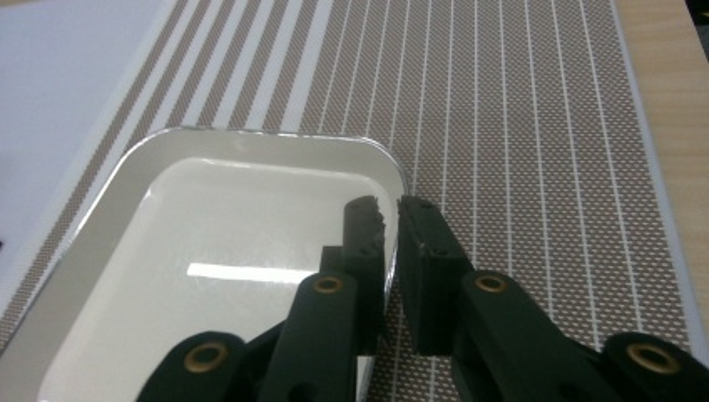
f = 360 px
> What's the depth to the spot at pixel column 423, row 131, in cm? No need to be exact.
About 17 cm
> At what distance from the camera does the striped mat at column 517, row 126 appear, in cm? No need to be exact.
About 16 cm
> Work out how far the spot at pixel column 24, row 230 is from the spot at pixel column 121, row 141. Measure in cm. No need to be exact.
About 7 cm
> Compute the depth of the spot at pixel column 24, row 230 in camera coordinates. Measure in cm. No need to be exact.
About 21 cm
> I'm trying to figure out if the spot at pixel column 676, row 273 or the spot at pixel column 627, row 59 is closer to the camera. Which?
The spot at pixel column 676, row 273
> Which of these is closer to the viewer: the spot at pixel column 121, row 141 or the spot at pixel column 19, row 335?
The spot at pixel column 19, row 335
